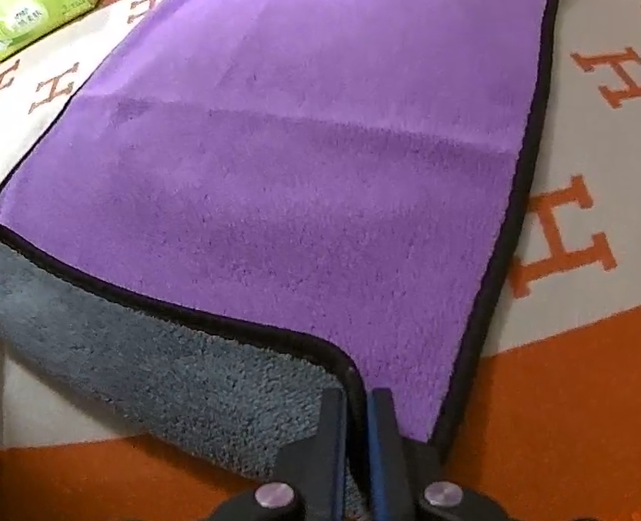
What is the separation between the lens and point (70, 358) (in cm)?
17.5

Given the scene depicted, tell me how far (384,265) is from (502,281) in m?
0.044

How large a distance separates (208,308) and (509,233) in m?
0.119

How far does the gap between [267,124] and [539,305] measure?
0.148 m

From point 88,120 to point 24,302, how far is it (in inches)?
5.06

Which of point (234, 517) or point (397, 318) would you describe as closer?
point (234, 517)

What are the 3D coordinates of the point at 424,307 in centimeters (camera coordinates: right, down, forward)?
(3.6, 1.6, 16.2)

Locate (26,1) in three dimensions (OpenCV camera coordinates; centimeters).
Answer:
(-27.9, -24.3, 32.8)

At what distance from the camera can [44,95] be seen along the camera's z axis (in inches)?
12.13

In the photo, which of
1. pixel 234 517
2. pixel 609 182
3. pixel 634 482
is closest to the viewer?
pixel 234 517

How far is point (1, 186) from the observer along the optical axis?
0.255 metres

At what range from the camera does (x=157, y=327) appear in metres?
0.169

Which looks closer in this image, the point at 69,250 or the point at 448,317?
the point at 448,317

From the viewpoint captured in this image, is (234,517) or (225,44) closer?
(234,517)

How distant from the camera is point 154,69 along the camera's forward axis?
0.882ft

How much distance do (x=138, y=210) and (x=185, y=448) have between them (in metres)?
0.114

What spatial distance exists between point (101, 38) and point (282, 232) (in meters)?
0.277

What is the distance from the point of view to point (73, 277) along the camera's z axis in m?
0.191

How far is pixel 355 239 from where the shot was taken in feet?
0.593

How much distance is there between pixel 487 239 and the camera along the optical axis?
6.67 inches

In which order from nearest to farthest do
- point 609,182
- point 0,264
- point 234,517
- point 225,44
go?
point 234,517
point 609,182
point 0,264
point 225,44

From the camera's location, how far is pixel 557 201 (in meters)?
0.174

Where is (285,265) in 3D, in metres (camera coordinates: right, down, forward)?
(-0.014, 0.002, 0.181)
